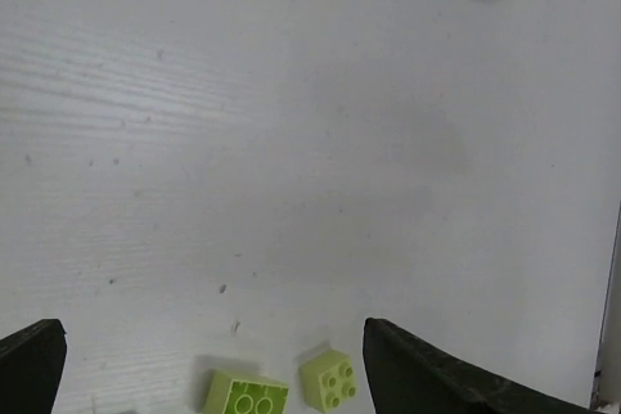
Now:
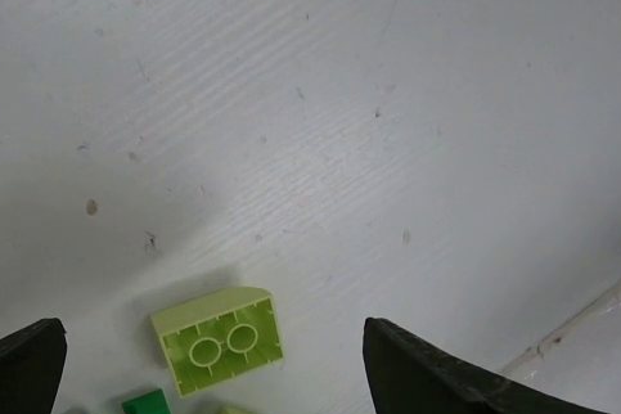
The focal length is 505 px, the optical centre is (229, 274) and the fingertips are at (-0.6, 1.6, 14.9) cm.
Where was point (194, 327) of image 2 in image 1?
[246, 384]
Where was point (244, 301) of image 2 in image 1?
[275, 383]
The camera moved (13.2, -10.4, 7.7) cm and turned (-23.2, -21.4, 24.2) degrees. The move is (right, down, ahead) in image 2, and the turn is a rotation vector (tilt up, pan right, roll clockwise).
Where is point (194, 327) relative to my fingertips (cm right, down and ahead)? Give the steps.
Same point in image 1: (246, 384)
Lens distortion: small
With the camera's turn undone = (246, 384) rotated by (23.2, 21.4, -24.2) degrees = (447, 119)
Shift in x = 447 - 194 = 253 px
Pixels from centre = 447 - 229 = 218 px
Depth = (focal length * move right - pixels from centre * move ahead) / shift = (505 * 13.2 - 218 * 7.7) / 253 = (6666 - 1678.6) / 253 = 4987.4 / 253 = 19.7 cm
Right of the camera = (x - centre x) * depth / focal length = (194 - 229) * 19.7 / 505 = -1.4 cm
Down from the camera = (y - centre y) * depth / focal length = (327 - 274) * 19.7 / 505 = 2.1 cm
From the fingertips = (right, down, depth) - fingertips = (-1.4, 2.1, 19.7) - (-0.6, 1.6, 14.9) = (-0.8, 0.5, 4.8) cm
Between the fingers? no
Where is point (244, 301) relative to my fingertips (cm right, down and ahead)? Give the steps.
Same point in image 1: (275, 383)
Lens distortion: small
With the camera's turn undone = (275, 383) rotated by (23.2, 21.4, -24.2) degrees = (481, 103)
Shift in x = 481 - 244 = 237 px
Pixels from centre = 481 - 229 = 252 px
Depth = (focal length * move right - pixels from centre * move ahead) / shift = (505 * 13.2 - 252 * 7.7) / 237 = (6666 - 1940.4) / 237 = 4725.6 / 237 = 19.9 cm
Right of the camera = (x - centre x) * depth / focal length = (244 - 229) * 19.9 / 505 = 0.6 cm
Down from the camera = (y - centre y) * depth / focal length = (301 - 274) * 19.9 / 505 = 1.1 cm
From the fingertips = (right, down, depth) - fingertips = (0.6, 1.1, 19.9) - (-0.6, 1.6, 14.9) = (1.2, -0.5, 5.0) cm
Between the fingers? no
